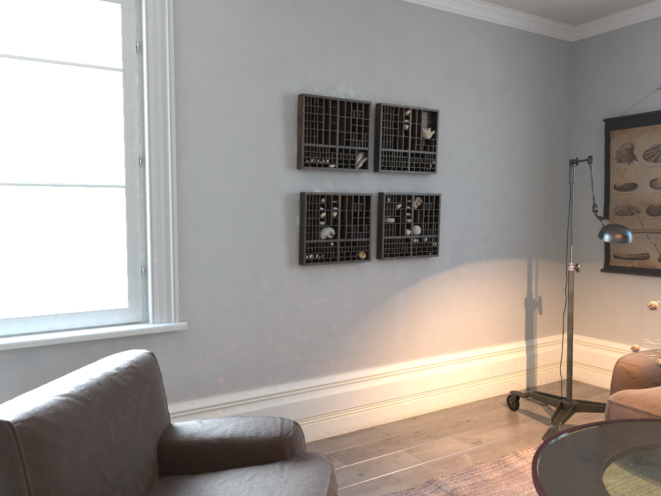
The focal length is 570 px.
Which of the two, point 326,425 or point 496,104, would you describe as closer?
point 326,425

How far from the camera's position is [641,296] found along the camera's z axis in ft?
13.4

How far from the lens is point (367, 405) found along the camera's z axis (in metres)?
3.53

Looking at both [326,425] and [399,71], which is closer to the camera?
[326,425]

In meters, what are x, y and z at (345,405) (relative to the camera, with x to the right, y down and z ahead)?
(0.09, 0.97, 3.44)

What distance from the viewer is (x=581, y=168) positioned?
14.6ft

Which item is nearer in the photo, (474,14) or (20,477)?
(20,477)

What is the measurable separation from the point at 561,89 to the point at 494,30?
2.71 ft

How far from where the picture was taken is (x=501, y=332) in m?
4.19

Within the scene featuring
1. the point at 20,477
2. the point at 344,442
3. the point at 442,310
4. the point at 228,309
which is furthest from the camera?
the point at 442,310

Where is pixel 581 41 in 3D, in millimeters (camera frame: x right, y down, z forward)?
(1933, -1566, 4413)

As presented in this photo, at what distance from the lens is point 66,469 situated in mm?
1580

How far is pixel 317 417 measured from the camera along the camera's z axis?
3340 mm

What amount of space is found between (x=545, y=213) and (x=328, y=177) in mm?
1960

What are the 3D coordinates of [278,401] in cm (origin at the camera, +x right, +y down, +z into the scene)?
(-29, 88, 321)

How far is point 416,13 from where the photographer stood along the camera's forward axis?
3.65 metres

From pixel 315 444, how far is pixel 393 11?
8.69 ft

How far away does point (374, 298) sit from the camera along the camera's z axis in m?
3.57

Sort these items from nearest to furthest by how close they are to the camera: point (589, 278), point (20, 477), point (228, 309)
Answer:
point (20, 477) < point (228, 309) < point (589, 278)

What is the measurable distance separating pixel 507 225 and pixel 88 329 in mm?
2901

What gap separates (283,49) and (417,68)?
38.1 inches

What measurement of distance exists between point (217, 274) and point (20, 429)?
1.58 meters

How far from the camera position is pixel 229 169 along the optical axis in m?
3.03
